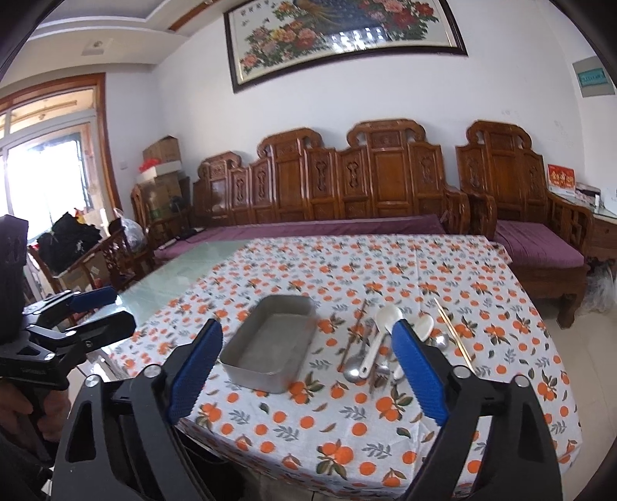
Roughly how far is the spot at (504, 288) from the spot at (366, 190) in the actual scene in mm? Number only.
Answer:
1151
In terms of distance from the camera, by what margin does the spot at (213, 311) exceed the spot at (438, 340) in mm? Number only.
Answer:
213
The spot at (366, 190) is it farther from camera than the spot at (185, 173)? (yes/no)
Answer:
No.
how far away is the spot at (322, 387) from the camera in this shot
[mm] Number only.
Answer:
334
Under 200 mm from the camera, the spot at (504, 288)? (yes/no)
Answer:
No.
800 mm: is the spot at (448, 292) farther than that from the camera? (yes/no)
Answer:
No.
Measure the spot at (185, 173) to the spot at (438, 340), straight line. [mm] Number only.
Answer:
2528
